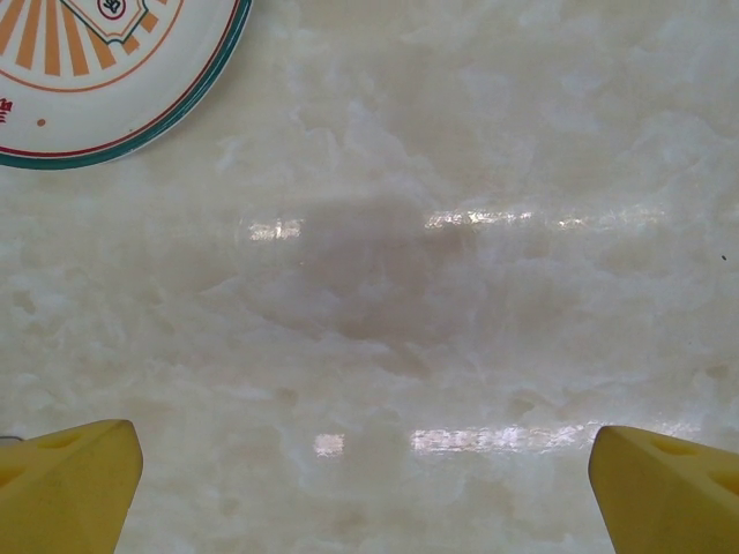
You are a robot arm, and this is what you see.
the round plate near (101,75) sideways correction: left: 4.8 inches
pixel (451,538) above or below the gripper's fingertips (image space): below
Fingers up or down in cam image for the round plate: up
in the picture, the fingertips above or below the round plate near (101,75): below
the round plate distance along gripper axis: 6.2 inches
